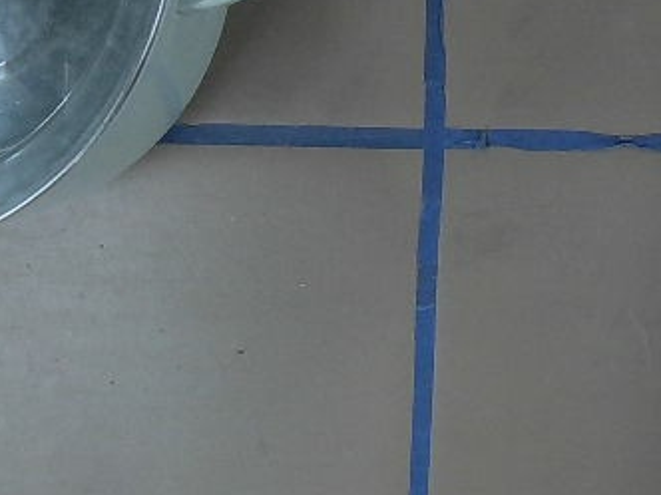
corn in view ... N
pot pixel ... (168, 76)
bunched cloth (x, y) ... not in view
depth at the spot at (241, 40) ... 0.436 meters
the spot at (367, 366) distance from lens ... 0.467 meters
